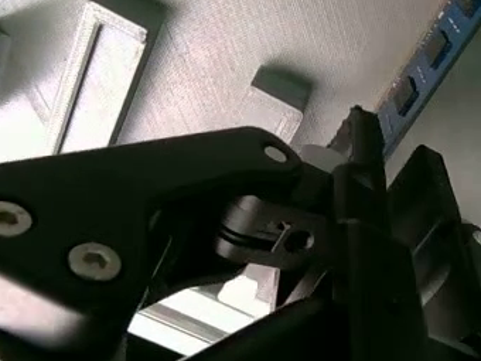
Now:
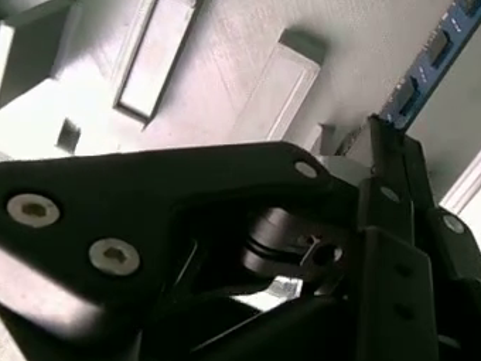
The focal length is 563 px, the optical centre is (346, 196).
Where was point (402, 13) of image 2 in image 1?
[405, 47]
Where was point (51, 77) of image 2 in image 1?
out of view
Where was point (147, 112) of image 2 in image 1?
hidden
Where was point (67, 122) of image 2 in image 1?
hidden
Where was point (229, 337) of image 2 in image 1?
on the gripper
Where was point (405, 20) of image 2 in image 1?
[408, 55]
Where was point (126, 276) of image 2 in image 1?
on the gripper
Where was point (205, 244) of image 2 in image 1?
on the gripper
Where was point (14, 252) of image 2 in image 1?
on the gripper
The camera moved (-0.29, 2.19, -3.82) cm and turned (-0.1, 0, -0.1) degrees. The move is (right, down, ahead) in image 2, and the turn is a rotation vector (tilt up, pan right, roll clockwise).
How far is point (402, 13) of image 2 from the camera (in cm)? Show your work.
Same point in image 1: (405, 47)
Lens distortion: small
With the camera's turn undone = (405, 47) rotated by (0.1, 0, 0.1) degrees = (405, 46)
Disparity in y = 46 - 13 = 33 px
Pixels from centre = 46 - 196 = -150 px
Depth = (focal length * move down - pixels from centre * move ahead) / disparity = (563 * 2.19 - (-150) * (-3.82)) / 33 = (1232.97 - 573) / 33 = 659.97 / 33 = 20.0 cm
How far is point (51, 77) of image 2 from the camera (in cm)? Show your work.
Same point in image 1: out of view, so can't triangulate
Depth ~ 21.6 cm
